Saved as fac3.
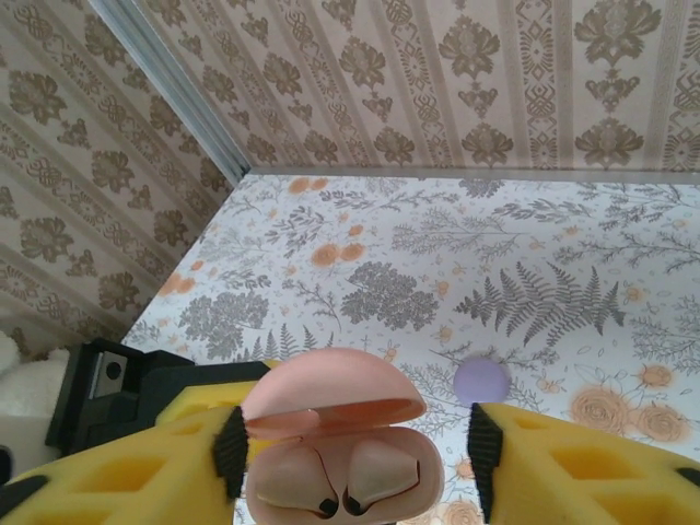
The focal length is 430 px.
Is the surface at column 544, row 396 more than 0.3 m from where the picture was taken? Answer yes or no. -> Yes
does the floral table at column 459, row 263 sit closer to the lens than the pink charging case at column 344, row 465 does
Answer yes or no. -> No
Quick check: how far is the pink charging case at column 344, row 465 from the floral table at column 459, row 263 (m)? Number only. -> 0.419
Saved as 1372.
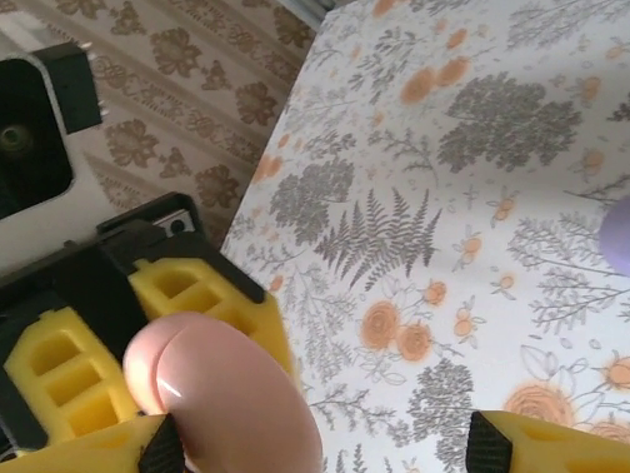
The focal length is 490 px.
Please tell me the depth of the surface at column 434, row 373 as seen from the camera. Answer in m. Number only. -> 0.336
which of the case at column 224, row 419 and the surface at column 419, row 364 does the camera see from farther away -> surface at column 419, row 364
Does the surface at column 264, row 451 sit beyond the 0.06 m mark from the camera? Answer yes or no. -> Yes
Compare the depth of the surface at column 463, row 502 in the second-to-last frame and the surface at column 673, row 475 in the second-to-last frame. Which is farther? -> surface at column 463, row 502 in the second-to-last frame
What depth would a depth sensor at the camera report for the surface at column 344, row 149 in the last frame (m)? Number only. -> 0.541
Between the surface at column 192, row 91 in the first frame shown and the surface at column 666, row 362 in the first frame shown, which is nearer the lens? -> surface at column 666, row 362 in the first frame shown
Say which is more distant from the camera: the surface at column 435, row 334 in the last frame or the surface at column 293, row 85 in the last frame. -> surface at column 293, row 85 in the last frame
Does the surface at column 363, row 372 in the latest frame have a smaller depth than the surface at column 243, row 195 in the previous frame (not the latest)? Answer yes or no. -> Yes
